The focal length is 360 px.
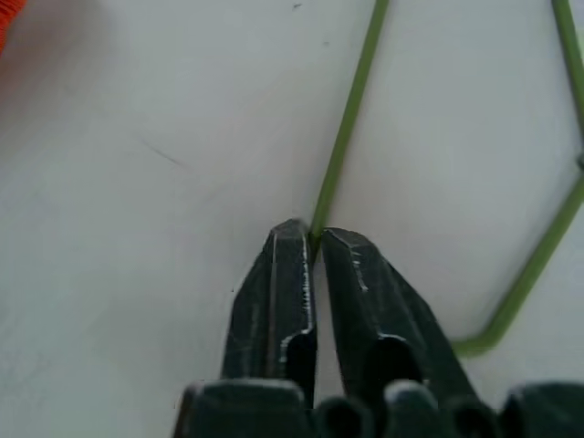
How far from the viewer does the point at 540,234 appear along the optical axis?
105 mm

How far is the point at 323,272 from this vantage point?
9.3 centimetres

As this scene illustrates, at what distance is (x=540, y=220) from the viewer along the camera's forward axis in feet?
0.347

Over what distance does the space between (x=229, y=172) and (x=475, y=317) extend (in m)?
0.084

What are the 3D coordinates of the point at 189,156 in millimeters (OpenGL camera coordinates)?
(-31, 20, -116)

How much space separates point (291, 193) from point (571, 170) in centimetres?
8.6

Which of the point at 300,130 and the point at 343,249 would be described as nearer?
the point at 343,249

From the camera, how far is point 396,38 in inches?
4.66

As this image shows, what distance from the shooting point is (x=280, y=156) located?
0.372ft

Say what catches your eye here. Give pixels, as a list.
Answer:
- thin grey-green wire hanger (352, 118)

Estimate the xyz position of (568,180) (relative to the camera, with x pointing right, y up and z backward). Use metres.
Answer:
(0.086, 0.011, -0.109)

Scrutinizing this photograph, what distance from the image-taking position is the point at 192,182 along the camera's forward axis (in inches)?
4.52

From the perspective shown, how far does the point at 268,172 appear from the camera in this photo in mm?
113

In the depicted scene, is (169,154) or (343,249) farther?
(169,154)

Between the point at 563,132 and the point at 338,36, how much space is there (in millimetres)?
78

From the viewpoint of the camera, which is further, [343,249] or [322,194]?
[322,194]

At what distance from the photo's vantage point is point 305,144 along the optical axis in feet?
0.373

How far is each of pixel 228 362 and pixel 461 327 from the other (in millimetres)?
70
